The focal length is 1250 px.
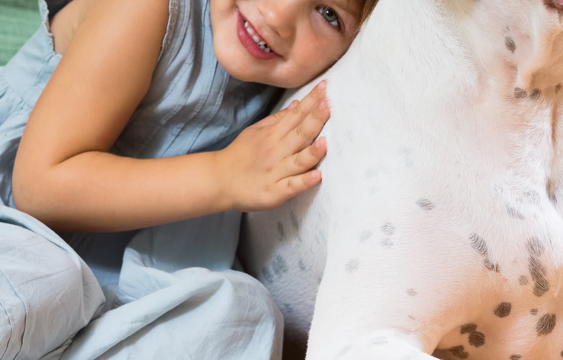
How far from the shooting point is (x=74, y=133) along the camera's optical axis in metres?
1.26

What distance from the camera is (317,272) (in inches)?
48.2

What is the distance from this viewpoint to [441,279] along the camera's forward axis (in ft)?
3.43

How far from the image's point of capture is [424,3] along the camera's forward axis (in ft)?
3.65

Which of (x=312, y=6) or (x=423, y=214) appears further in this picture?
(x=312, y=6)

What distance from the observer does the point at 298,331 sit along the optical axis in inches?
51.3

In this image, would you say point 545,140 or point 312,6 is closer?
point 545,140

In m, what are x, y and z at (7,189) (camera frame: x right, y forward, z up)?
(-0.29, 1.35, -0.01)

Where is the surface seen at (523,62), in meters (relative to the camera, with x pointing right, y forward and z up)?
(0.20, 1.05, 0.10)

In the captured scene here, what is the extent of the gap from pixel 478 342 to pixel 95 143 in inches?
17.3

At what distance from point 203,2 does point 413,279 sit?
49 cm

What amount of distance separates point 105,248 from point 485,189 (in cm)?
50

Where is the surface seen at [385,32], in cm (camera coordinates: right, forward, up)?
(10, 115, 14)

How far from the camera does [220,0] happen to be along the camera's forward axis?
135cm

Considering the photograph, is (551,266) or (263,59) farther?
(263,59)

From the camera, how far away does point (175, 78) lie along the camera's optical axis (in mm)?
1356

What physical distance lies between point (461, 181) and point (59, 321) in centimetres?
39

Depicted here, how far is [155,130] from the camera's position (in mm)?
1381

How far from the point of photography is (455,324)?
107 centimetres

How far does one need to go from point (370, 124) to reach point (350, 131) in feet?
0.10

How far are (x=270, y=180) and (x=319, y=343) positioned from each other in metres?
0.18
